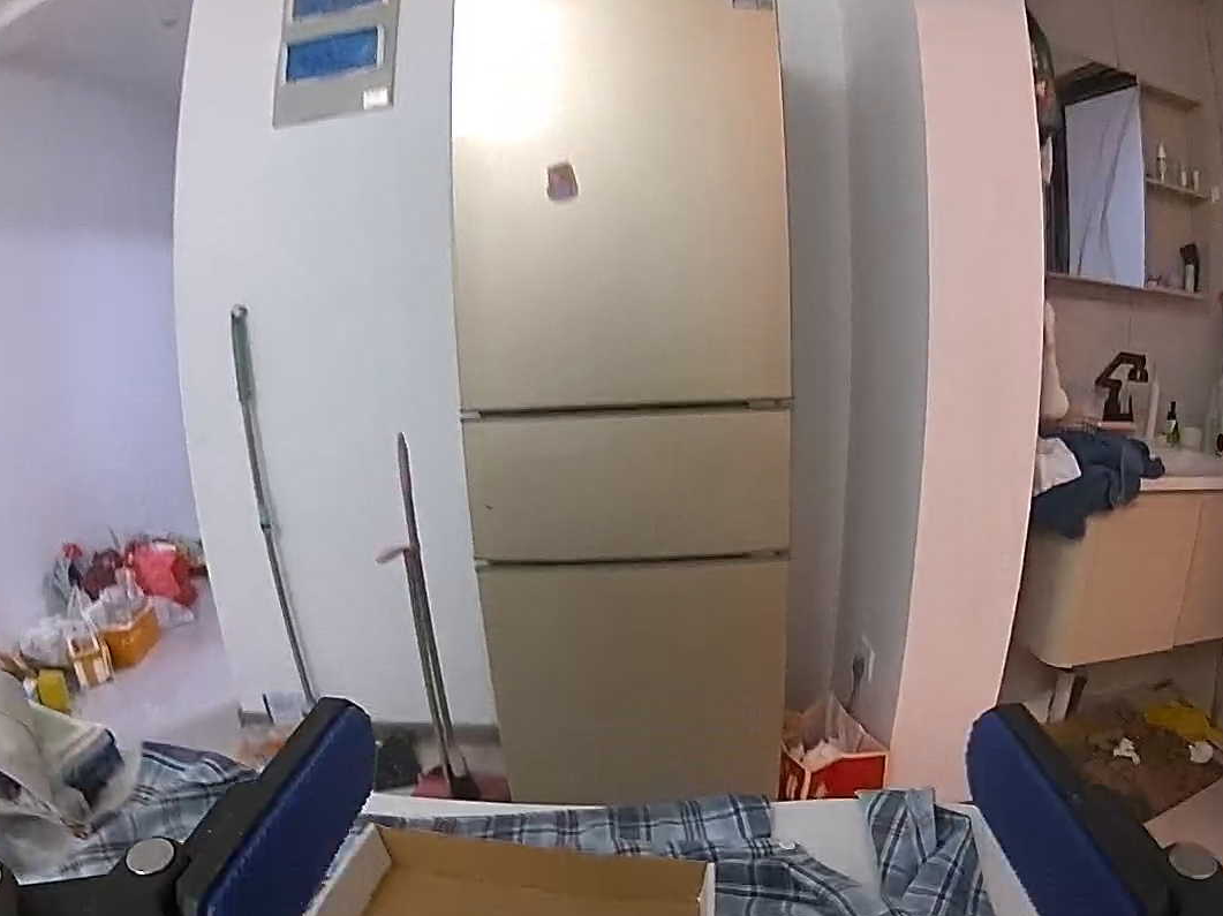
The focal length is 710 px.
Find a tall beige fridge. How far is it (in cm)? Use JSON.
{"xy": [620, 88], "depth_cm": 94.9}
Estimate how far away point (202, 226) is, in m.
1.42
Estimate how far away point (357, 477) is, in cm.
161.0
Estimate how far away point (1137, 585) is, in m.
1.26
